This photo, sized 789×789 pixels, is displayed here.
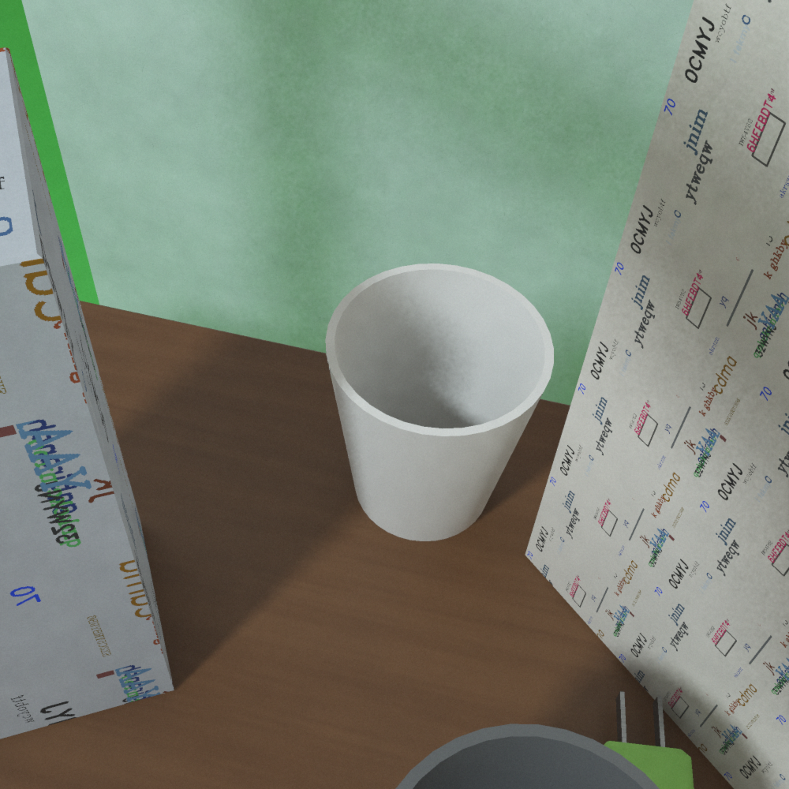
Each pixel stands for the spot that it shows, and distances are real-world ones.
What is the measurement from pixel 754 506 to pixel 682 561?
4.4 cm

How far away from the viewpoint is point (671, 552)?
30.4 cm

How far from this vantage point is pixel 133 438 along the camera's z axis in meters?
0.41

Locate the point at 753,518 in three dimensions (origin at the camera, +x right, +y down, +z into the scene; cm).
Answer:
(9.4, 3.3, 26.5)

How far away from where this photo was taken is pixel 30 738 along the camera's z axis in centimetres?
33.5

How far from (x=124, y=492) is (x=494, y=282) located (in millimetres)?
146

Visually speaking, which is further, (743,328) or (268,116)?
(268,116)

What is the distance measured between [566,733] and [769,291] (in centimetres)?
11.4

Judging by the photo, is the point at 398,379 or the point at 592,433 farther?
the point at 398,379

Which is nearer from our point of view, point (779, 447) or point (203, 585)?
point (779, 447)

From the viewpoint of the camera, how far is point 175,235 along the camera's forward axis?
906 mm

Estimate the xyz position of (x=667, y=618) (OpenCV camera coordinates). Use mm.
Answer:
(87, 72, 323)

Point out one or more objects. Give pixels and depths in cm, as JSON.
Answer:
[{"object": "cup", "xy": [438, 378], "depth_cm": 39.7}]

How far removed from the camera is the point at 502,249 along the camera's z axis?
2.719 feet

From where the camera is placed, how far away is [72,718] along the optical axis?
1.111 ft

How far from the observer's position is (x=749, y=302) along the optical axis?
0.23 metres

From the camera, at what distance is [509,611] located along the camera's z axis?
0.37m
